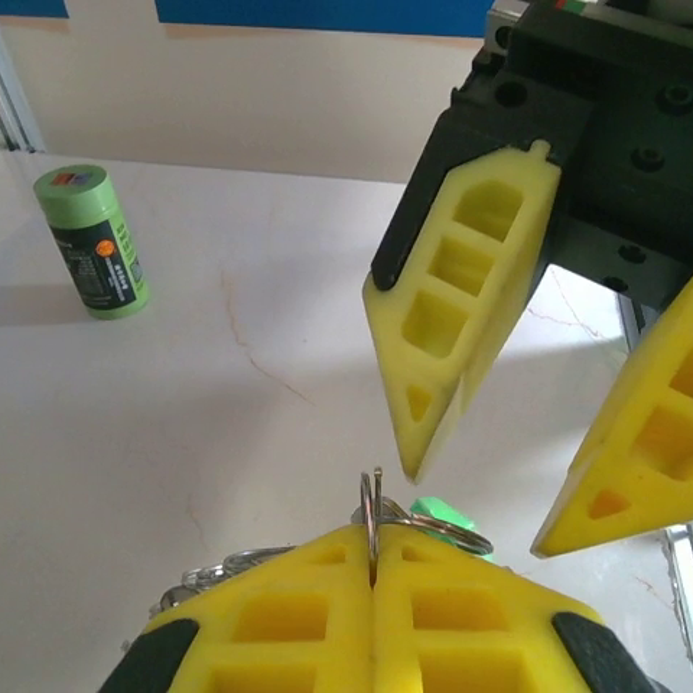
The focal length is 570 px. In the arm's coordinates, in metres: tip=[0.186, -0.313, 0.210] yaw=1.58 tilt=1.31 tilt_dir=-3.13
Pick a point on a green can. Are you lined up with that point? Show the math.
Green can: at (91, 238)
Spot straight below the gripper: below the image
Error right in the image ≈ -0.198 m
Error up in the image ≈ 0.300 m
Image right, in the arm's axes = (cos(yaw), sin(yaw)) = (cos(1.58), sin(1.58)) = (-0.009, 1.000)
Image up, in the arm's axes = (-sin(yaw), cos(yaw)) = (-1.000, -0.009)
Move = error right × image right + error up × image up = -0.198 × (-0.009, 1.000) + 0.300 × (-1.000, -0.009) = (-0.298, -0.201) m
New position = tip + move = (0.186, -0.313) + (-0.298, -0.201) = (-0.112, -0.514) m
Length of the move = √((-0.298)² + (-0.201)²) = 0.359 m
Lined up (within 0.02 m)? 0.359 ≥ 0.02, so no
